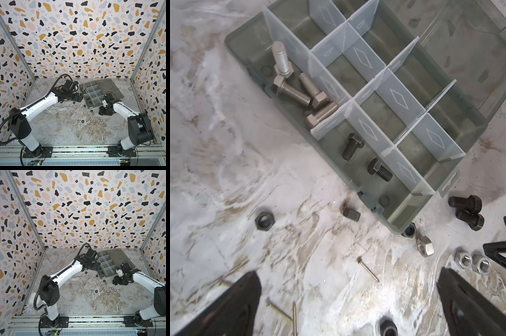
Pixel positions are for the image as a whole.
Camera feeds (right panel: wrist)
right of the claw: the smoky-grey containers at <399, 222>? Yes.
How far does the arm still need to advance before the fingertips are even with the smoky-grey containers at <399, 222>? Close to 13.5 cm.
